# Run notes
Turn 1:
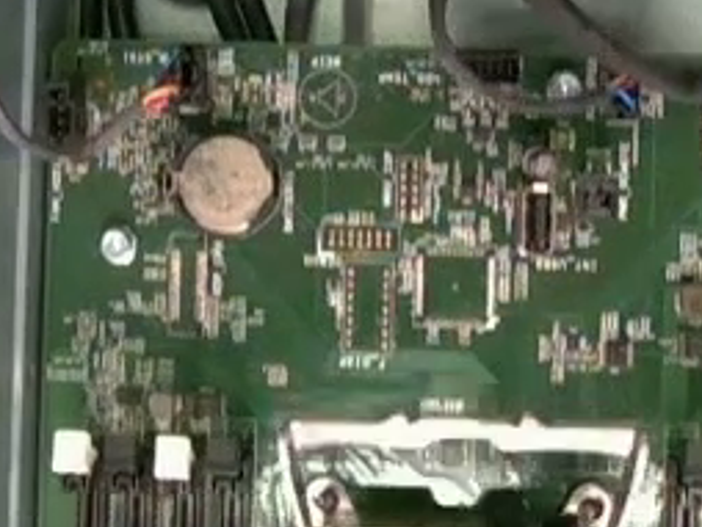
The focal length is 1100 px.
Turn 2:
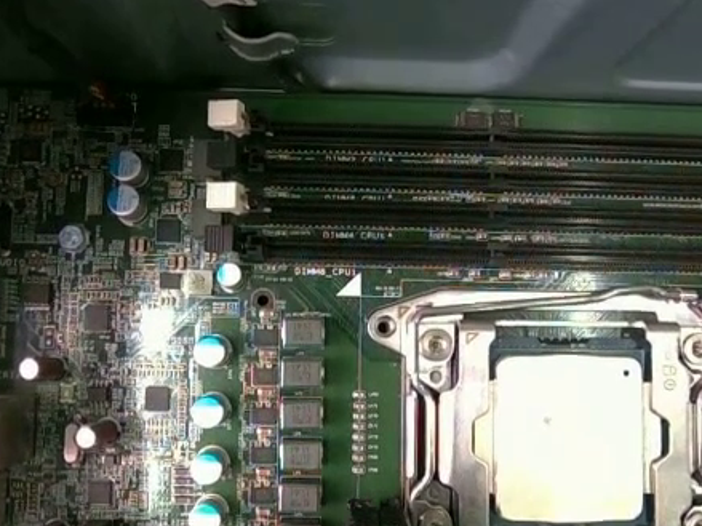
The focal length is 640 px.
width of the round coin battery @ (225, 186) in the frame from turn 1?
about 2.1 centimeters
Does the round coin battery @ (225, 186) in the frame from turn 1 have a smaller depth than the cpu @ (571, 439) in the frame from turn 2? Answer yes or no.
no
